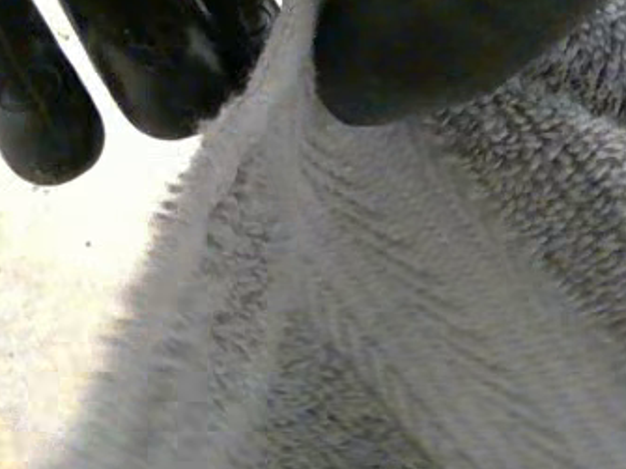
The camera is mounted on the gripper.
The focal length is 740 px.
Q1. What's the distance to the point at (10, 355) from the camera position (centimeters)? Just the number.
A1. 50.5

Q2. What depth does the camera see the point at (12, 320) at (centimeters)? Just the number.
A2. 51.6

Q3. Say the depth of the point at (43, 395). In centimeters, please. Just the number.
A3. 49.4

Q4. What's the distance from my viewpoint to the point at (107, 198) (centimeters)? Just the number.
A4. 55.1

